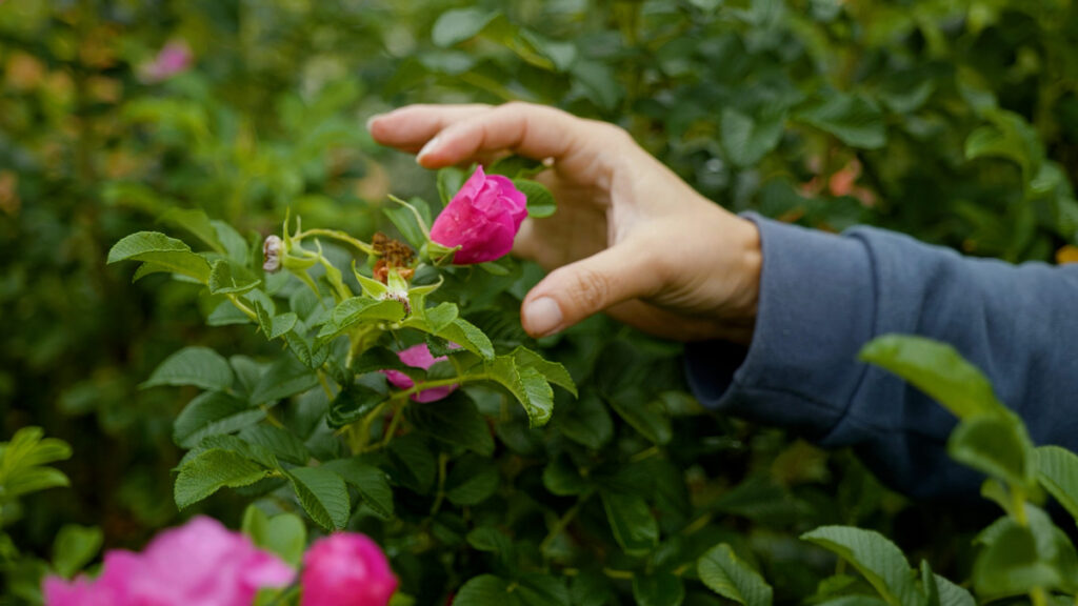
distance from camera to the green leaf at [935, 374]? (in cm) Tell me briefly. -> I'd estimate 32.4 centimetres.
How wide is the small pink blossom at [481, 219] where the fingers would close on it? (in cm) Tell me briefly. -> Probably around 3.8 centimetres.
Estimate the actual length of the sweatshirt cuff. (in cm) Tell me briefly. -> 9.5 centimetres or so.
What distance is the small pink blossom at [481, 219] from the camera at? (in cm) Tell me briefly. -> Its depth is about 44.0 centimetres.
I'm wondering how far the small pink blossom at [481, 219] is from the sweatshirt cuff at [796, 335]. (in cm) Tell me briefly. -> 18.3 centimetres or so.
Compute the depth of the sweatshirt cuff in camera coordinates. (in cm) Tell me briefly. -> It's roughly 54.6 centimetres from the lens.
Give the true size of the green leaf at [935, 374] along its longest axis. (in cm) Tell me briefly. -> It comes to about 4.2 centimetres.
